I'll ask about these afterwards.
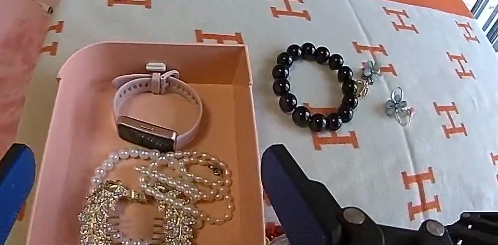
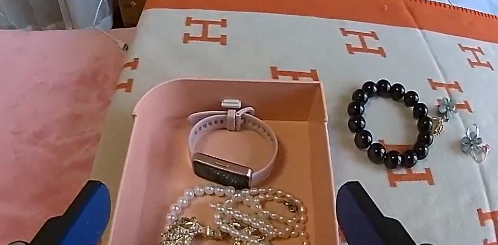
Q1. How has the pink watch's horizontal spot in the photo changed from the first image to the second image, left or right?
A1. right

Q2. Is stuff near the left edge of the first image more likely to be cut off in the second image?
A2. no

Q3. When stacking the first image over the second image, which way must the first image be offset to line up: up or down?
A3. down

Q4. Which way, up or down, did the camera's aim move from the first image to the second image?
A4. up

